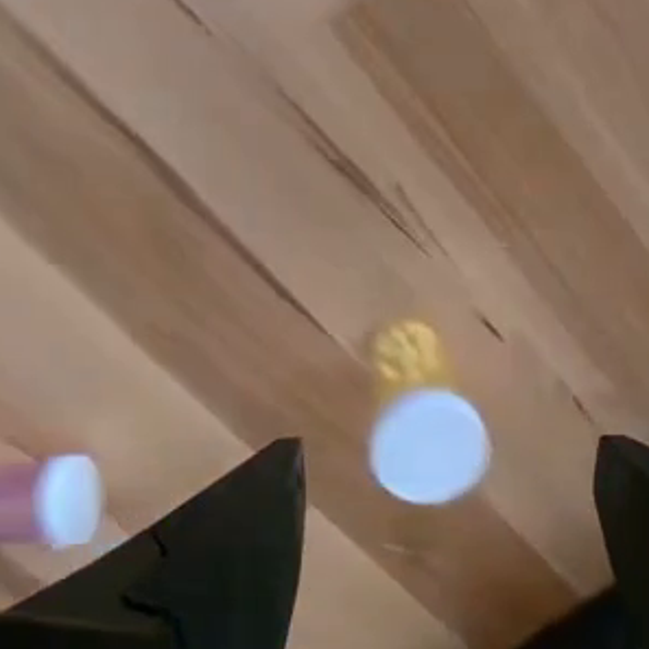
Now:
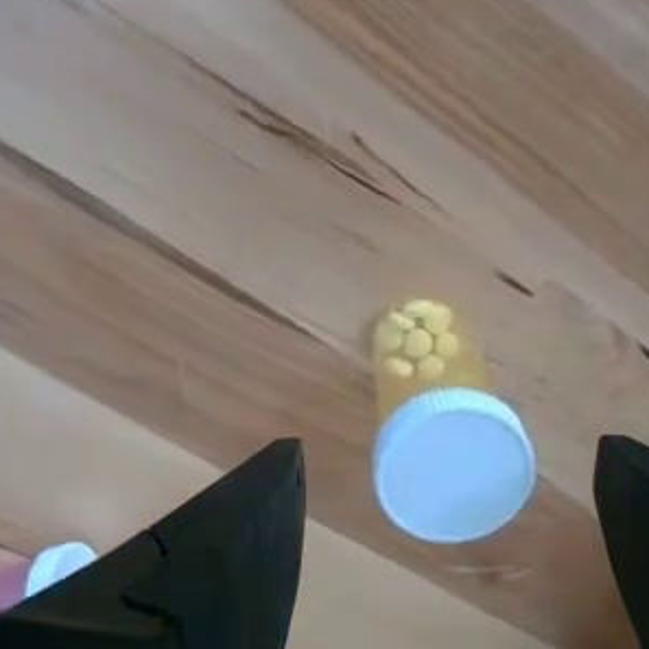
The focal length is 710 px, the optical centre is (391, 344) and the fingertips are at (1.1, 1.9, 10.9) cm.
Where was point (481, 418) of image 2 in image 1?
[462, 417]
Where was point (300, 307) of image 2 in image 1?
[322, 307]
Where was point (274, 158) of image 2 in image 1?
[332, 188]
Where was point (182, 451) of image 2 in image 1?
[194, 401]
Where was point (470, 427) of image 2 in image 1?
[450, 420]
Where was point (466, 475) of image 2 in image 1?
[438, 454]
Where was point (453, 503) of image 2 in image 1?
[423, 472]
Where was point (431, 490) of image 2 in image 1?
[411, 459]
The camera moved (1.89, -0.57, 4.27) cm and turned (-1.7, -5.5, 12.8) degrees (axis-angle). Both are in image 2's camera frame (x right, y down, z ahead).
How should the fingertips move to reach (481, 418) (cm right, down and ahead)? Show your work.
Same point in image 1: (462, 417)
Lens distortion: small
Corrected for the turn = (462, 417) rotated by (1.7, 5.5, -12.8) degrees = (543, 371)
Shift in x = 543 - 481 = 62 px
Pixels from centre = 543 - 391 = 152 px
Depth = (focal length * move right - pixels from centre * move ahead) / shift = (710 * 1.89 - 152 * 4.27) / 62 = (1341.9 - 649.04) / 62 = 692.86 / 62 = 11.2 cm
Right of the camera = (x - centre x) * depth / focal length = (481 - 391) * 11.2 / 710 = 1.4 cm
Down from the camera = (y - centre y) * depth / focal length = (418 - 344) * 11.2 / 710 = 1.2 cm
From the fingertips = (right, down, depth) - fingertips = (1.4, 1.2, 11.2) - (1.1, 1.9, 10.9) = (0.3, -0.7, 0.3) cm
Between the fingers? yes
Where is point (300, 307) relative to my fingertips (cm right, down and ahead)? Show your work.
Same point in image 1: (322, 307)
Lens distortion: small
Corrected for the turn = (322, 307) rotated by (1.7, 5.5, -12.8) degrees = (381, 295)
Shift in x = 381 - 300 = 81 px
Pixels from centre = 381 - 391 = -10 px
Depth = (focal length * move right - pixels from centre * move ahead) / shift = (710 * 1.89 - (-10) * 4.27) / 81 = (1341.9 - (-42.7)) / 81 = 1384.6 / 81 = 17.1 cm
Right of the camera = (x - centre x) * depth / focal length = (300 - 391) * 17.1 / 710 = -2.2 cm
Down from the camera = (y - centre y) * depth / focal length = (307 - 344) * 17.1 / 710 = -0.9 cm
From the fingertips = (right, down, depth) - fingertips = (-2.2, -0.9, 17.1) - (1.1, 1.9, 10.9) = (-3.3, -2.8, 6.2) cm
Between the fingers? no
